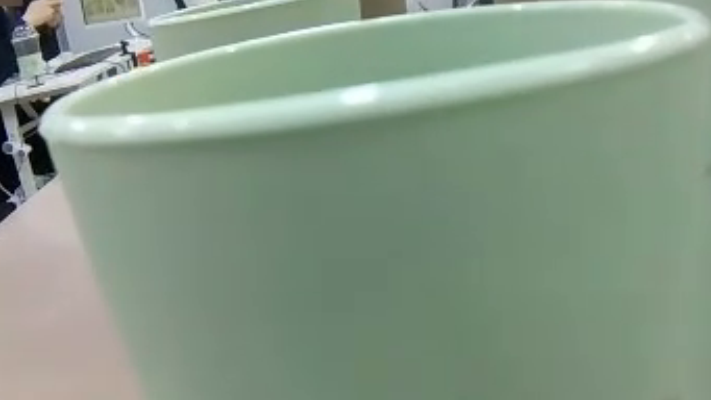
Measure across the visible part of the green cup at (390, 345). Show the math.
True size ≈ 5.9 cm
Edge pixels: (127, 348), (684, 343)
Apparent size = √((684 - 127)² + (348 - 343)²) = 557 px
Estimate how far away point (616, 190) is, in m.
0.06
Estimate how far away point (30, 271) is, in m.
0.50
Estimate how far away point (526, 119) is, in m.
0.05
